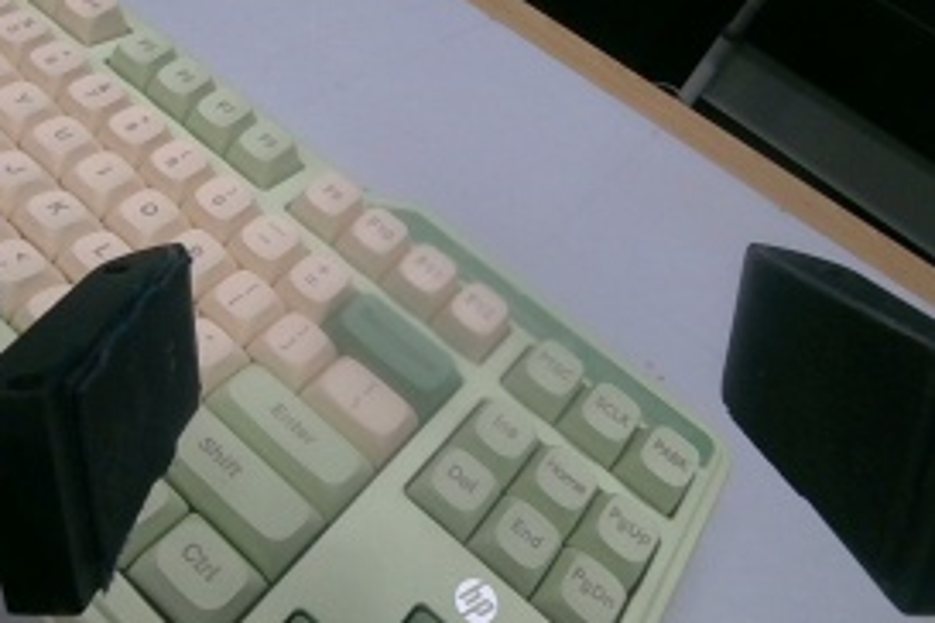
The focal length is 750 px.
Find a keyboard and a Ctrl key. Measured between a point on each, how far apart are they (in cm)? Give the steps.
Keyboard: at (426, 511), depth: about 18.0 cm
Ctrl key: at (190, 573), depth: about 14.8 cm
Gap across the image: about 4.8 cm
Depth gap = 18.0 - 14.8 = 3.2 cm
Total distance = sqrt(gap across the image^2 + depth gap^2) = sqrt(4.8^2 + 3.2^2) = 5.8 cm
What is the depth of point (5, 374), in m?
0.066
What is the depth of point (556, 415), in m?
0.206
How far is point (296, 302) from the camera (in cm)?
20.3
